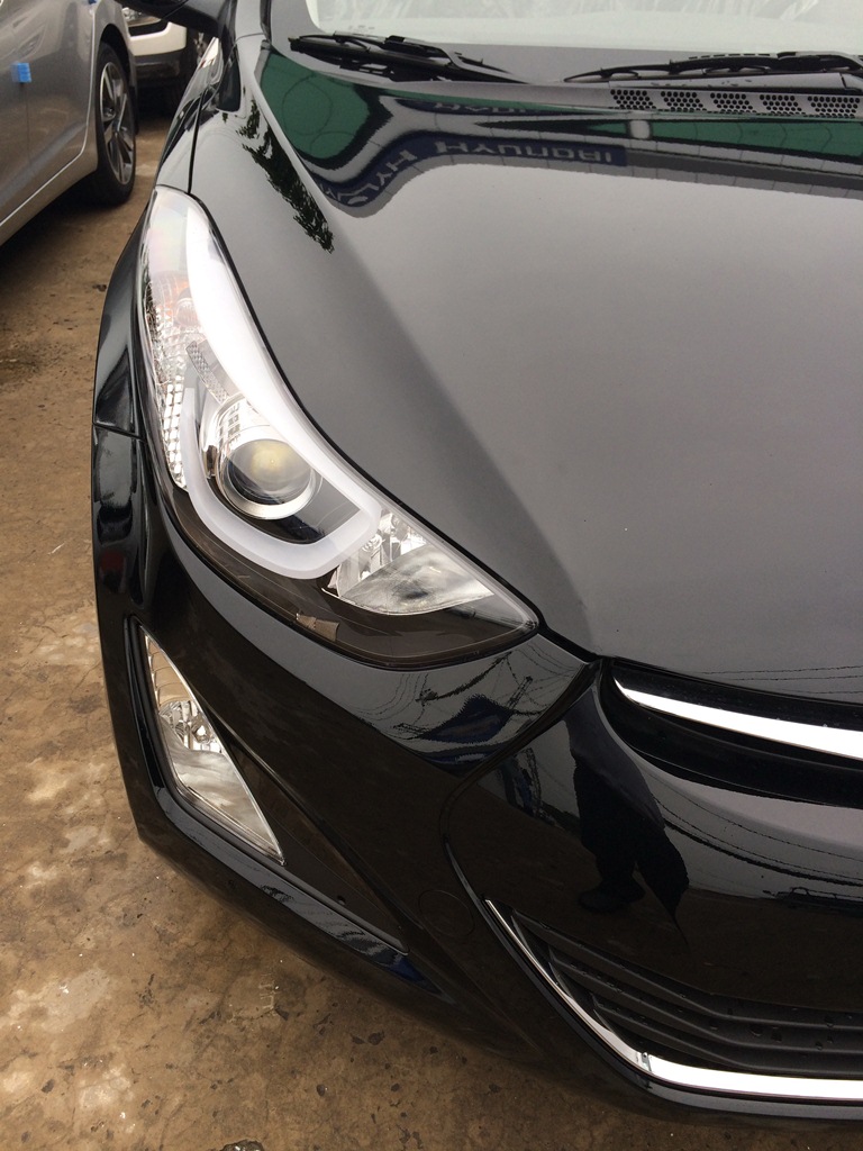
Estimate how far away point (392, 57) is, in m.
1.560
